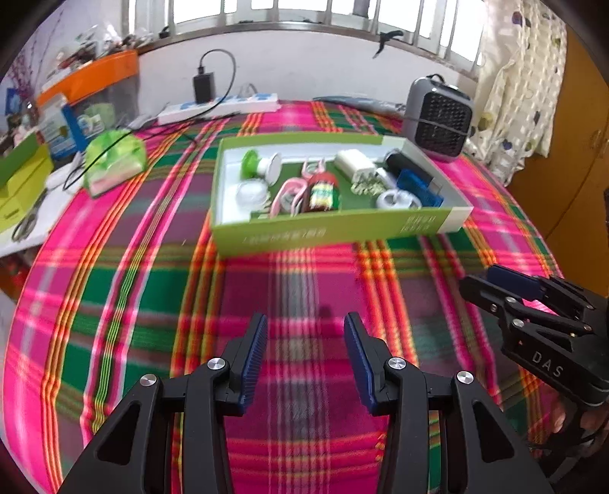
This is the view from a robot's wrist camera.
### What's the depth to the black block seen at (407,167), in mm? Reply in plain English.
The range from the camera to the black block seen at (407,167) is 237 mm.

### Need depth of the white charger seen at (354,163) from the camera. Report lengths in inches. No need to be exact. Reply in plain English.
From the lens, the white charger seen at (354,163) is about 9 in away.

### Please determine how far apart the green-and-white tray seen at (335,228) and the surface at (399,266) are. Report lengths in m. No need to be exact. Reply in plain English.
The estimated distance from the surface at (399,266) to the green-and-white tray seen at (335,228) is 0.06 m.

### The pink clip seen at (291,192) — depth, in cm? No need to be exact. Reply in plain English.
In camera coordinates, the pink clip seen at (291,192) has a depth of 20 cm.

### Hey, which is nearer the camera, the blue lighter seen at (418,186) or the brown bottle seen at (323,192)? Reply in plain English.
Between the brown bottle seen at (323,192) and the blue lighter seen at (418,186), the nearer to the camera turns out to be the brown bottle.

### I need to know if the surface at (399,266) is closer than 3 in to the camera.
no

